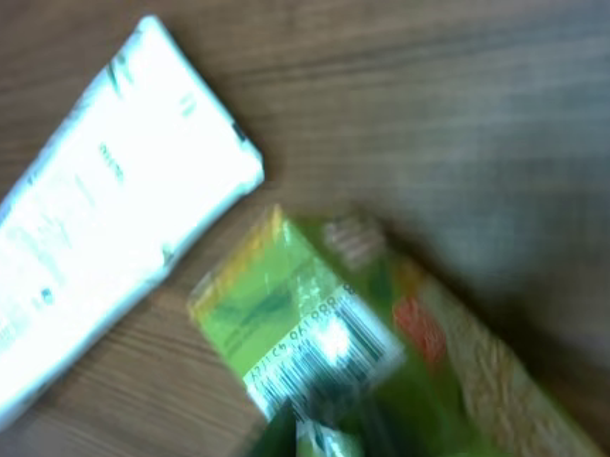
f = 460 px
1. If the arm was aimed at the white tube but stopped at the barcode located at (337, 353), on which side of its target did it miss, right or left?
right
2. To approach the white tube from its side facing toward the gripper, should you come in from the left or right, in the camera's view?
right
